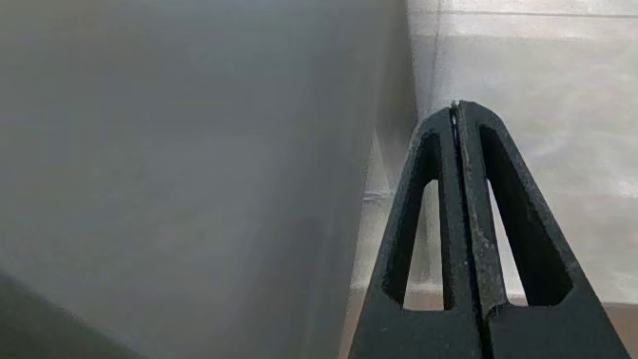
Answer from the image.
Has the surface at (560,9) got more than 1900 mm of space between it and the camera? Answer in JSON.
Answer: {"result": false}
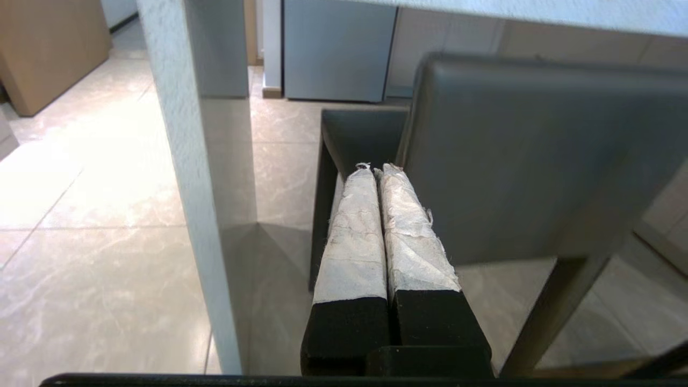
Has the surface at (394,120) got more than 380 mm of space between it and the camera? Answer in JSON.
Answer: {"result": true}
